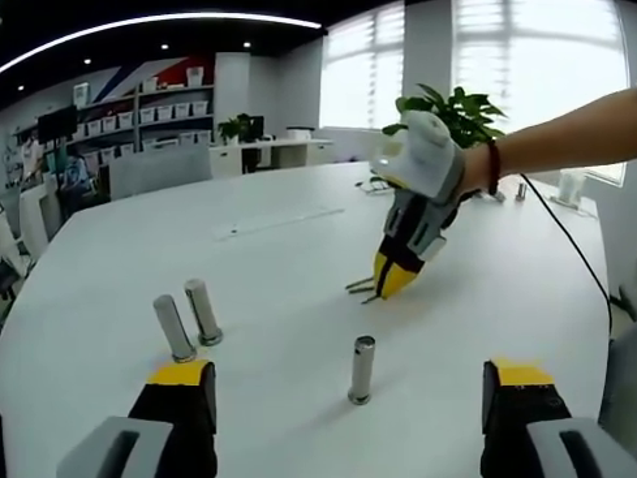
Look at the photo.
What's the distance from my viewpoint to pixel (x=215, y=125)? [m] 4.67 m
What's the distance from my viewpoint to pixel (x=424, y=63)? [m] 2.34 m
From this vantage point, how far off is pixel (x=494, y=176)? [m] 0.24 m
From where the camera stands, is pixel (x=143, y=98) or pixel (x=495, y=224) closer? pixel (x=495, y=224)
I want to know how far pixel (x=128, y=252) is from the camera. [m] 0.43 m
Distance of pixel (x=348, y=60) from camera < 2 m? no
